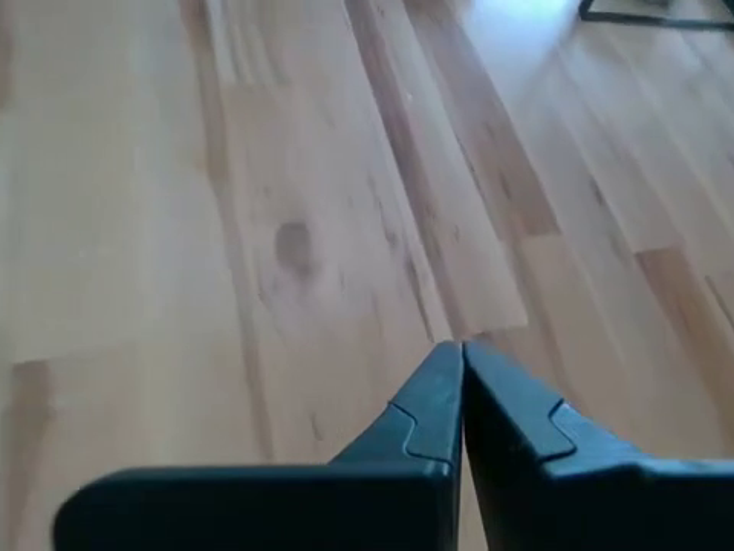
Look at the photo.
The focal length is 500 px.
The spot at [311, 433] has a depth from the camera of 20.3 cm.
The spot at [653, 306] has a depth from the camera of 26.7 cm.
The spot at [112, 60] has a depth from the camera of 27.5 cm.
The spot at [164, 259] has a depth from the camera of 22.7 cm.
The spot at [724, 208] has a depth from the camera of 31.9 cm.
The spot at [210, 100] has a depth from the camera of 27.5 cm.
